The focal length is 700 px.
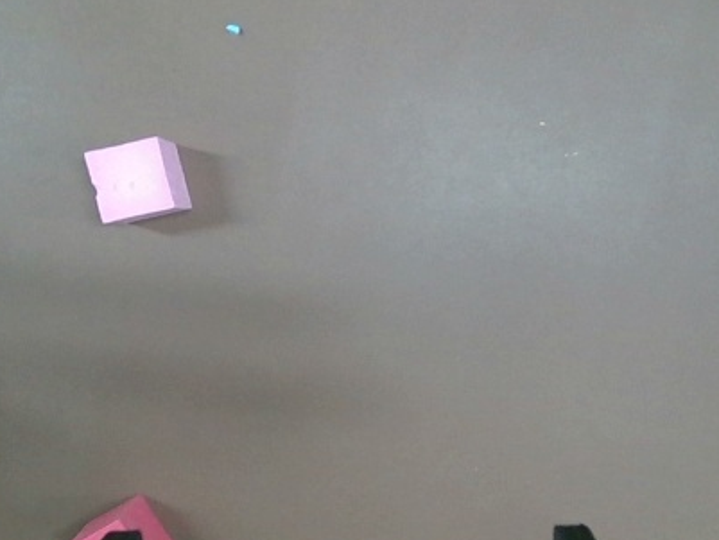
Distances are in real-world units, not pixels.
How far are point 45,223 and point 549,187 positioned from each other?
0.459 meters

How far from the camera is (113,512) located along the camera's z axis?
0.648 meters

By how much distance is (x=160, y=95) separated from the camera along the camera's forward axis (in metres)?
0.631

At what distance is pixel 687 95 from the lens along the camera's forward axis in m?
0.615

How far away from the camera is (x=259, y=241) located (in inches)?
25.16

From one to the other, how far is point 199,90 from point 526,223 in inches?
12.48

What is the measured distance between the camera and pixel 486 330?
0.639 meters

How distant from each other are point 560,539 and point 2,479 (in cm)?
66.2

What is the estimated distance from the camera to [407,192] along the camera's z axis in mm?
631

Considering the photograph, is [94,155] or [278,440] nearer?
[94,155]

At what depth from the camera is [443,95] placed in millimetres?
623

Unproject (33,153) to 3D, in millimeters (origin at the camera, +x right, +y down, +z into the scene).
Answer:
(-292, -105, 638)

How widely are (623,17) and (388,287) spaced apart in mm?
322

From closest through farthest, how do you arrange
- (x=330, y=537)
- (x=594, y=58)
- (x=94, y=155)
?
1. (x=94, y=155)
2. (x=594, y=58)
3. (x=330, y=537)

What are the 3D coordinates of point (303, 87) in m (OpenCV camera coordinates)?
(-0.049, -0.163, 0.626)

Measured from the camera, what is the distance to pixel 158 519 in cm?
66.4

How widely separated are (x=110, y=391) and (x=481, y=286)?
14.11 inches

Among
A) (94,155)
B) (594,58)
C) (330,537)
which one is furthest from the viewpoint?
(330,537)

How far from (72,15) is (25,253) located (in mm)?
217

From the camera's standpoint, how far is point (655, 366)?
63.7 cm

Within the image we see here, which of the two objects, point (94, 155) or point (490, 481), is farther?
point (490, 481)

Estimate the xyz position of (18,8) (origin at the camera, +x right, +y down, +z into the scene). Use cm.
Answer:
(-29.9, -23.1, 62.8)
